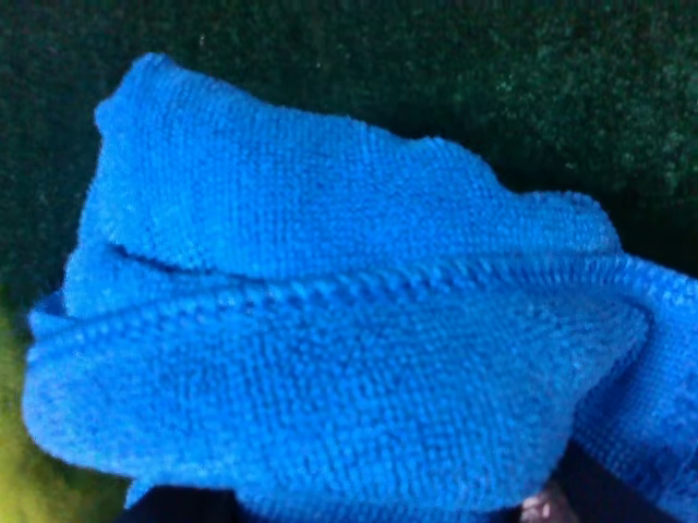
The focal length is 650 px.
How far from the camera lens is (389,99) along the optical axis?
17.8 cm

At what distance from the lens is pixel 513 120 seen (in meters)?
0.175

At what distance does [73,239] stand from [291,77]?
78 mm

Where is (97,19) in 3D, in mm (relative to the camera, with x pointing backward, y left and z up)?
(-184, 69, 68)

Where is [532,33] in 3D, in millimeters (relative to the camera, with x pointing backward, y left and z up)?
(-172, -48, 60)

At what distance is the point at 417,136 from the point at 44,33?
0.109m

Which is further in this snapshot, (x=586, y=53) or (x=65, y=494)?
(x=586, y=53)

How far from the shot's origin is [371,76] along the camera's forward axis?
17.7 cm

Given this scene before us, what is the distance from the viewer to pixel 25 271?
194 millimetres

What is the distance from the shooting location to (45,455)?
14.5cm

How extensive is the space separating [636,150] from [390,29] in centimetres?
7.1

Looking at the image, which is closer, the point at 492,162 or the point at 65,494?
the point at 65,494

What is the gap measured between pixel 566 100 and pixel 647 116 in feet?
0.068

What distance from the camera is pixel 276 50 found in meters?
0.180

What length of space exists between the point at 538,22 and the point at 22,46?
0.142 metres

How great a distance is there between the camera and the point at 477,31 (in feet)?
0.568

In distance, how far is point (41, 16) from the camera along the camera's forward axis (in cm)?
18.6

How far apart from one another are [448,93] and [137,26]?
3.45 inches

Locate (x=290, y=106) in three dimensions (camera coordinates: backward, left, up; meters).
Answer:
(-0.181, 0.015, 0.044)

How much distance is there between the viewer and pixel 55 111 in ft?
0.618
